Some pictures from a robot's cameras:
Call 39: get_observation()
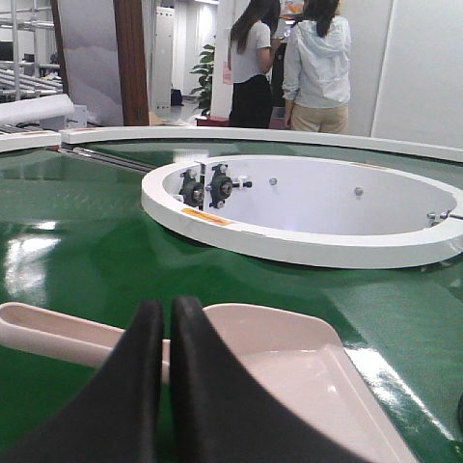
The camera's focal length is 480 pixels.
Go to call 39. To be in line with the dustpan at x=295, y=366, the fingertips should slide 115 millimetres to the right.
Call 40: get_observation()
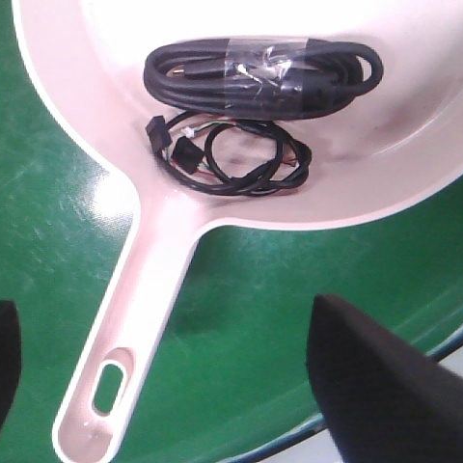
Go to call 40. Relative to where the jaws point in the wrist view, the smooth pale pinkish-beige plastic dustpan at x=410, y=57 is 57 millimetres up.
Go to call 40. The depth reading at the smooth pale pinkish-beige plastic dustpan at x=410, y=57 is 217 millimetres.
